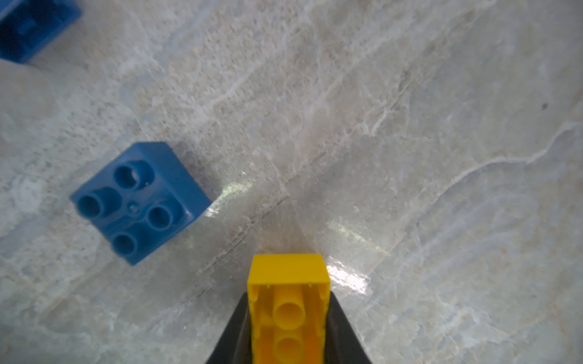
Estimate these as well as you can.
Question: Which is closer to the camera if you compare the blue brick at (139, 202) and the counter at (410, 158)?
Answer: It looks like the blue brick is nearer.

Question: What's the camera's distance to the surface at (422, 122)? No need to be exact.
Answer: 0.09m from the camera.

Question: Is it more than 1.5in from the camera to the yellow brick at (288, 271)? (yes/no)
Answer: Yes.

